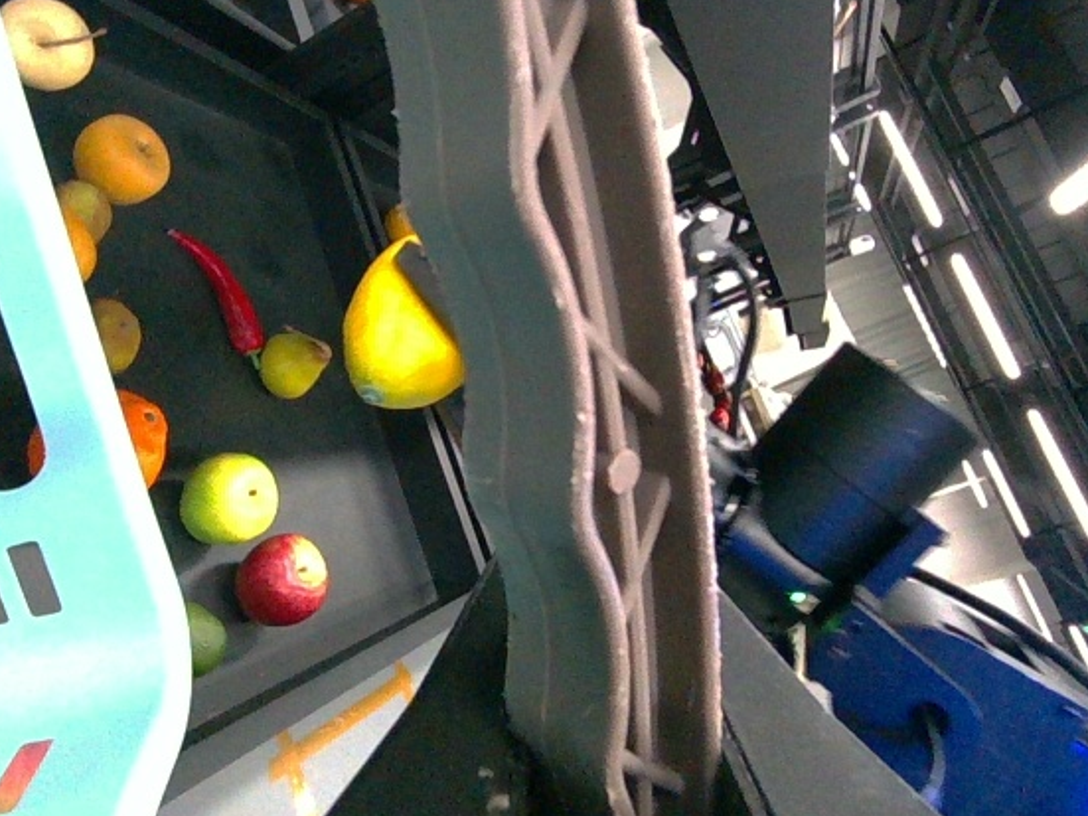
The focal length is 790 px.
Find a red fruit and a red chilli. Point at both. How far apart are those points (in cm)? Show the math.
Red fruit: at (283, 575), depth: about 68.1 cm
Red chilli: at (239, 317), depth: about 81.3 cm
Difference in the image plane: about 24.7 cm
Depth difference = 81.3 - 68.1 = 13.2 cm
Total distance = sqrt(difference in the image plane^2 + depth difference^2) = sqrt(24.7^2 + 13.2^2) = 28.0 cm
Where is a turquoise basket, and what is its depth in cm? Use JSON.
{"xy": [77, 682], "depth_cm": 21.9}
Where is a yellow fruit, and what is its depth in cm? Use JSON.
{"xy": [117, 323], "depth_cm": 62.9}
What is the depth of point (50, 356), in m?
0.199
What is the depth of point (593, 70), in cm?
6.1
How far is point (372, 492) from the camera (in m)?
0.941
